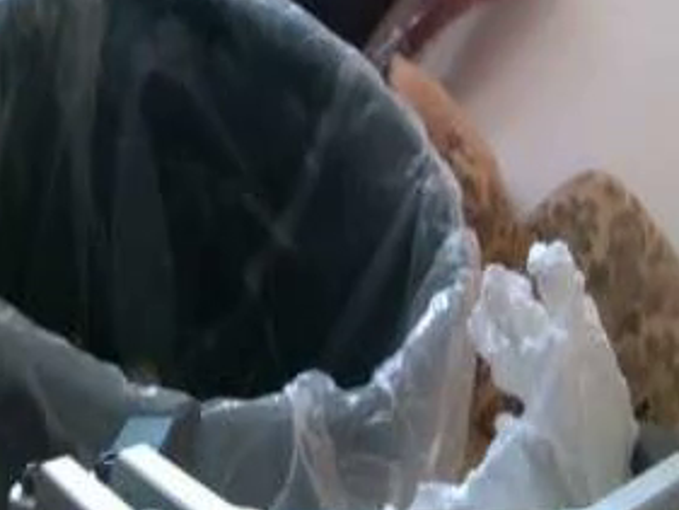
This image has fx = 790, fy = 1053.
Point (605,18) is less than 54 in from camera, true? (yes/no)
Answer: No.
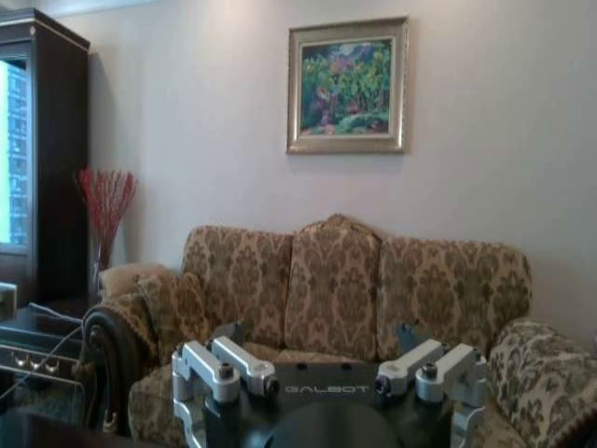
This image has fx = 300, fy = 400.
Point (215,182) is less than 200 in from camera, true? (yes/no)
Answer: Yes.
